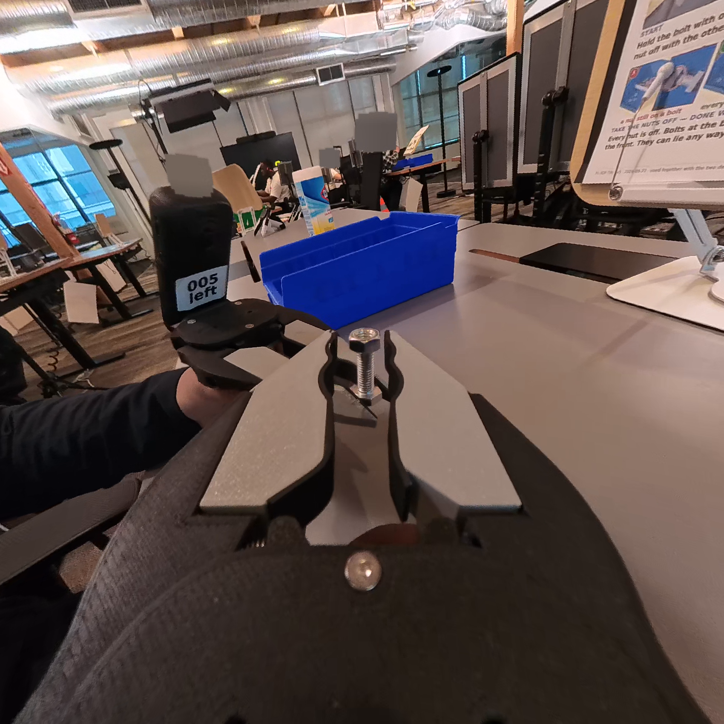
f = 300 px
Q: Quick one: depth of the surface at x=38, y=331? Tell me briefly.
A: About 13.1 feet from the camera.
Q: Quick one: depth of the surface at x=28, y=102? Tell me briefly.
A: About 13.6 feet from the camera.
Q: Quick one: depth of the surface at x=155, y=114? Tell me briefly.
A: About 4.3 feet from the camera.
